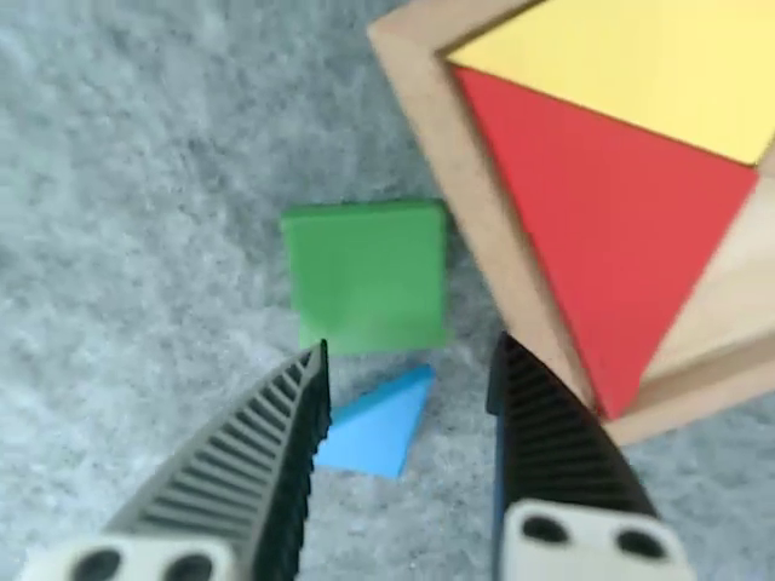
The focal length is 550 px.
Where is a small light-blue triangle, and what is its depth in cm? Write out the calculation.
Pixel: (382, 424)
Edges: (346, 405), (417, 430)
Apparent span = √((417 - 346)² + (430 - 405)²) = 75 px
Physical span ≈ 1.9 cm
Depth = focal length · physical span / apparent span = 550 · 1.9 / 75 = 13.9 cm
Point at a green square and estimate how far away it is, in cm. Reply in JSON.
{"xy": [369, 276], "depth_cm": 11.8}
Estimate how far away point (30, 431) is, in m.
0.14
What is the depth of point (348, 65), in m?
0.11
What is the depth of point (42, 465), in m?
0.15
